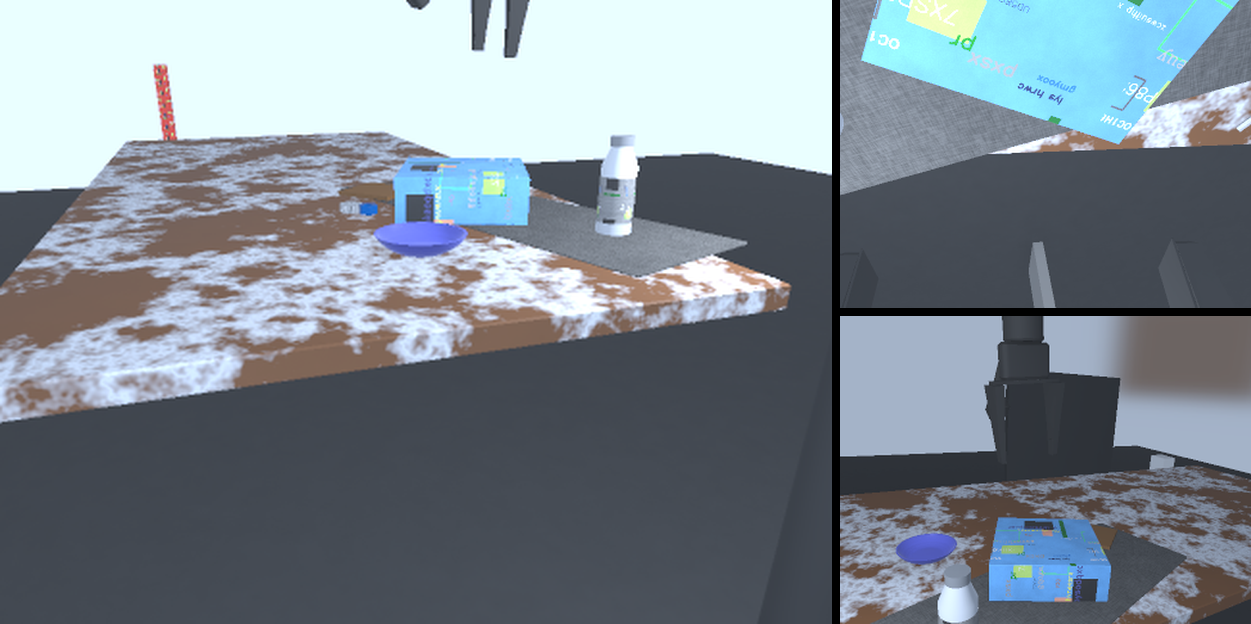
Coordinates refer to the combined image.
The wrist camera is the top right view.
- dist pixel (1106, 272) to the box near (1063, 7): 1.93 m.
- the box near (1063, 7)/pixel (1106, 272) farther from lens: Pixel (1106, 272).
- pixel (1103, 221) → pixel (1075, 142) length: 1.34 m.
